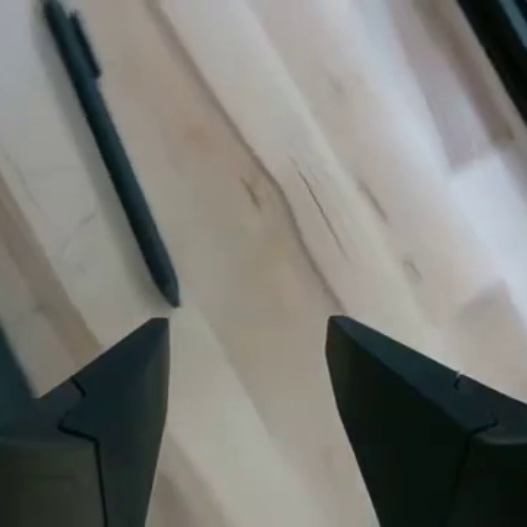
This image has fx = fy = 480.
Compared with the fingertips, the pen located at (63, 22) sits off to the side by 7.6 centimetres to the left.
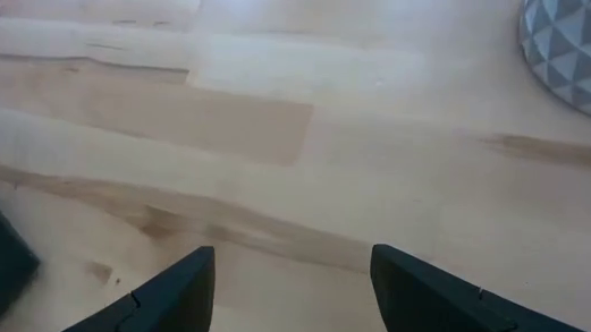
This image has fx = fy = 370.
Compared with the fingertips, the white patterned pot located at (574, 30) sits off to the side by 12.5 centimetres to the right.
